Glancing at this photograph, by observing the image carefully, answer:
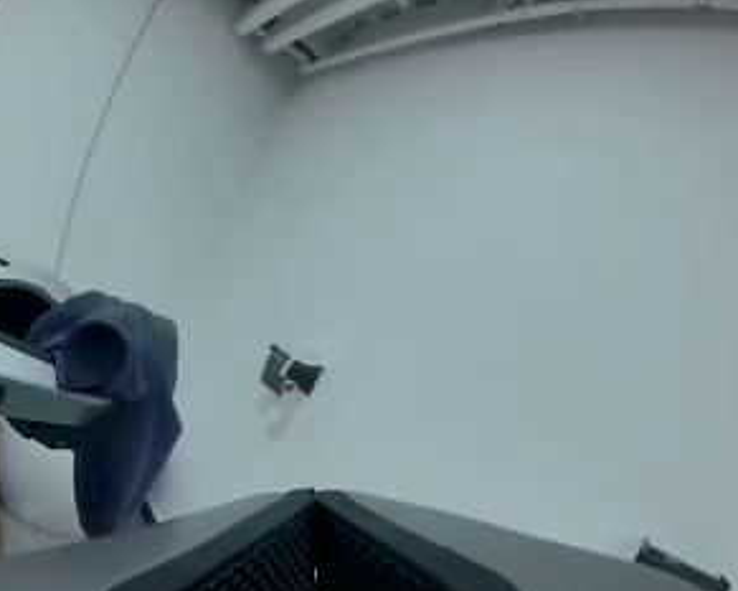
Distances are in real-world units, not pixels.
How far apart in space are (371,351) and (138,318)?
967mm

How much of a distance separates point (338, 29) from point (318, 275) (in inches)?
62.33

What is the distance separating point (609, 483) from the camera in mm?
660

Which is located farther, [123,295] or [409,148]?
[123,295]

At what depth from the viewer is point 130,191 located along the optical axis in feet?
5.214

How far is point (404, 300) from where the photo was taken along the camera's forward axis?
1118 mm

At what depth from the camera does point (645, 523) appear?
0.591 meters

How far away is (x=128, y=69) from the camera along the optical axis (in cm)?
144.5

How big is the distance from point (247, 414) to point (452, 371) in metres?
0.786

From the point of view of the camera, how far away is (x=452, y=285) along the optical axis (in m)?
1.044

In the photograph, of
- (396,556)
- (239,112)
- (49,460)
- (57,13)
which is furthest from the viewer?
(239,112)

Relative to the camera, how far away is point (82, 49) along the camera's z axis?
1273 millimetres

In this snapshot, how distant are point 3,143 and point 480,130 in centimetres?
188.7

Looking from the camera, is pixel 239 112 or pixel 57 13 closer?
pixel 57 13

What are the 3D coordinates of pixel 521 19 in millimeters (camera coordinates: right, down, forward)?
(553, -963, 1159)

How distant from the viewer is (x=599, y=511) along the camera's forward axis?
650mm

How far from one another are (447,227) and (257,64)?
159.6 cm

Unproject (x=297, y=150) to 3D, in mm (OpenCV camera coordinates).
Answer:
(-335, -709, 1783)

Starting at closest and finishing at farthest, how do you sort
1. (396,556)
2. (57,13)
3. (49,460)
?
(396,556), (49,460), (57,13)

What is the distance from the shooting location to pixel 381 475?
0.944m

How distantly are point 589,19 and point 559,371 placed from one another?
1.180 meters

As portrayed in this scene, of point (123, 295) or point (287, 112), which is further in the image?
point (287, 112)

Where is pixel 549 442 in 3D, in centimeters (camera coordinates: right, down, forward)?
(39.0, 30.9, 76.2)
